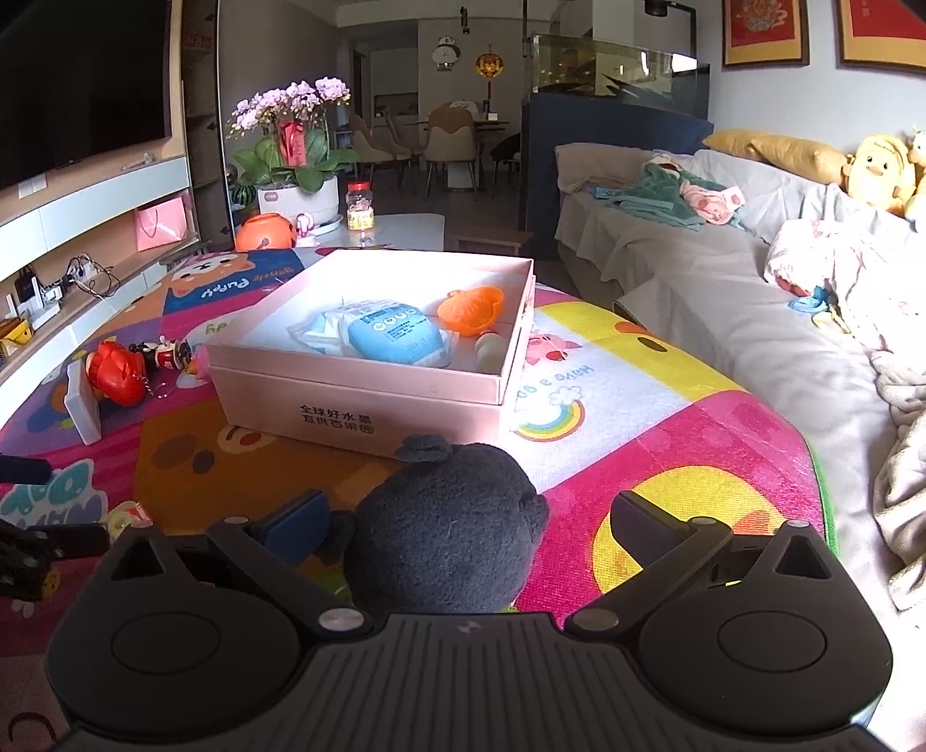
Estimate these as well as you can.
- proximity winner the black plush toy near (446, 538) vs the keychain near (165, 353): The black plush toy
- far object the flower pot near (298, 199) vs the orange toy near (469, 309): The flower pot
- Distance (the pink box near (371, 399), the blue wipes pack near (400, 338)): 8.1 cm
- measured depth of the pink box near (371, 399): 23.5 cm
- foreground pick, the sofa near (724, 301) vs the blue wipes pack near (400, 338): The blue wipes pack
